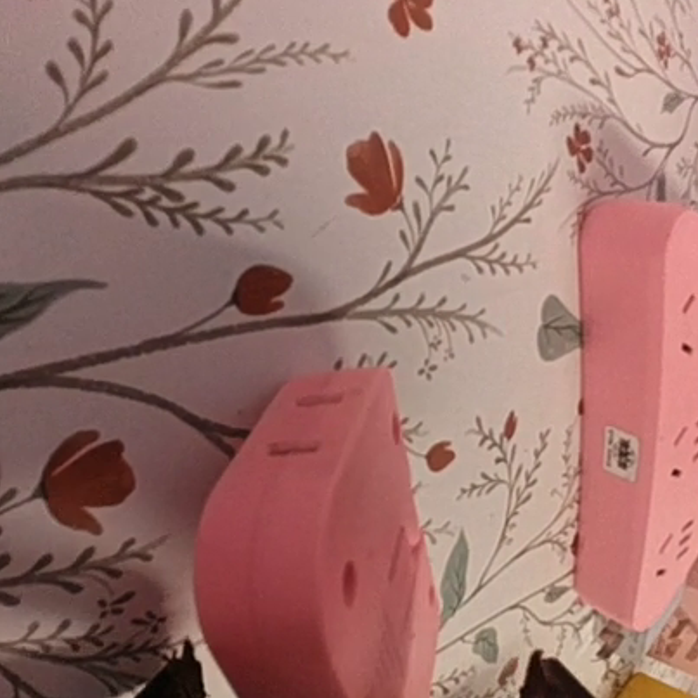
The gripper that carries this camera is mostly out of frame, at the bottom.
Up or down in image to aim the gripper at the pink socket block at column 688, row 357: up
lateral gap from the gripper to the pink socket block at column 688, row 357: 9.4 cm to the right
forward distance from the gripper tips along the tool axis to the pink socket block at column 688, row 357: 8.1 cm
